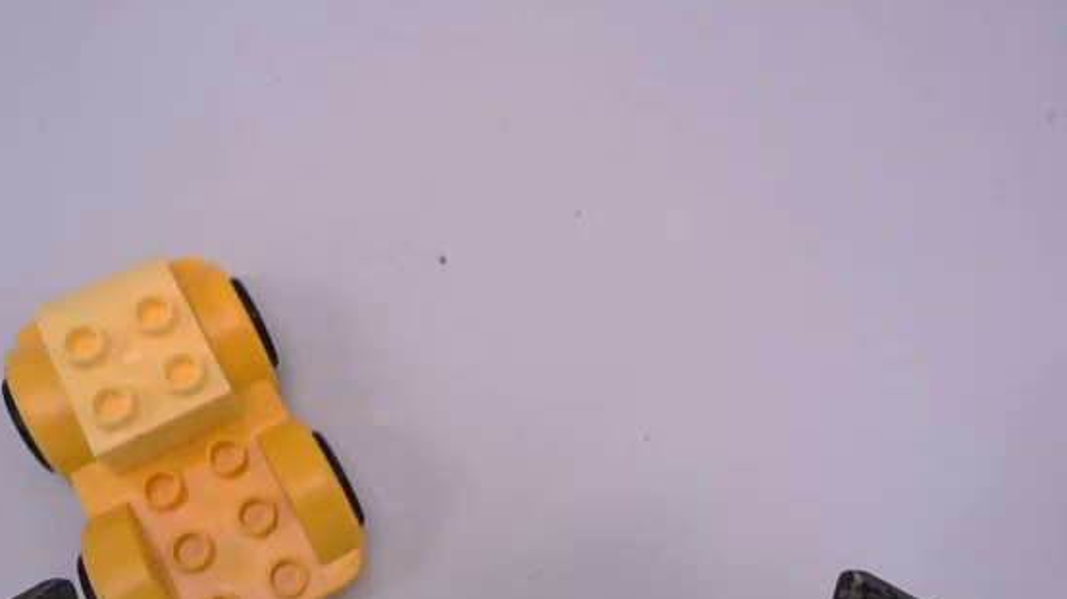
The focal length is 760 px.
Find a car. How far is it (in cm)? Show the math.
Position in the image: (203, 488)
Edge pixels: (82, 510), (284, 401)
Size in the image = sqrt((284 - 82)^2 + (510 - 401)^2) = 230 px
True size ≈ 5.1 cm
Depth = focal length * true size / size in the image = 760 * 5.1 / 230 = 16.9 cm
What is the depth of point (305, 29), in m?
0.26
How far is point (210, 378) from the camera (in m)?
0.17
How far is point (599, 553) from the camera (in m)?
0.20
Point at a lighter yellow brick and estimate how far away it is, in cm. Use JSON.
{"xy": [135, 359], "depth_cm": 16.7}
